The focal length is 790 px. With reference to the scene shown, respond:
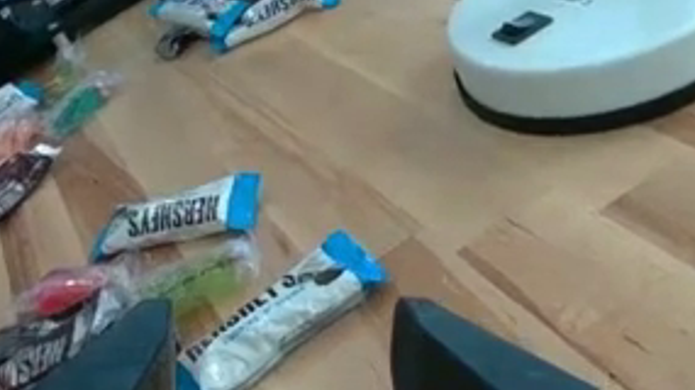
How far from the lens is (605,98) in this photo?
1.078ft

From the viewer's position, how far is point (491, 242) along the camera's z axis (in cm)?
31.0

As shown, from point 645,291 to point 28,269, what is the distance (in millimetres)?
304

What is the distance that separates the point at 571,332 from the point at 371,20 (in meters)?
0.279

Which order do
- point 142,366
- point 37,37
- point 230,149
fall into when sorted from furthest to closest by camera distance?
point 37,37 → point 230,149 → point 142,366

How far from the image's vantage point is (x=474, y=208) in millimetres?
329

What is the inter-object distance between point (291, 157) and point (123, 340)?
0.321m

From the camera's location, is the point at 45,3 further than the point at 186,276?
Yes

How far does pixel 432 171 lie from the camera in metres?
0.357

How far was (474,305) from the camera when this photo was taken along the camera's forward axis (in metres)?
0.289

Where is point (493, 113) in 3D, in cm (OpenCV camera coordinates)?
(6.2, -3.6, 36.2)

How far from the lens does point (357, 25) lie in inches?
19.50

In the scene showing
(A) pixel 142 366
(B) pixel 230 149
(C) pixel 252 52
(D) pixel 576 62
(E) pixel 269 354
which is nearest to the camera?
(A) pixel 142 366

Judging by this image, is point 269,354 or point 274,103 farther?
point 274,103

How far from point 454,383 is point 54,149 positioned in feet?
1.535

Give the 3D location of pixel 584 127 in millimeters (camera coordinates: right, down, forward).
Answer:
(93, -27, 339)

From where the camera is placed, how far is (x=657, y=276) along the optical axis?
0.273 meters

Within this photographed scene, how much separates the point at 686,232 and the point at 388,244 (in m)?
0.106

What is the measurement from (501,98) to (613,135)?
0.154ft

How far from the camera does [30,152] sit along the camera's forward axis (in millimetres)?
504

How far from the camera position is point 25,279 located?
40.4 cm

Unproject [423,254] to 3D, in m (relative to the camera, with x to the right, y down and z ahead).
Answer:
(0.028, 0.023, 0.317)

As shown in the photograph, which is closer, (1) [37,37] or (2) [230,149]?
(2) [230,149]
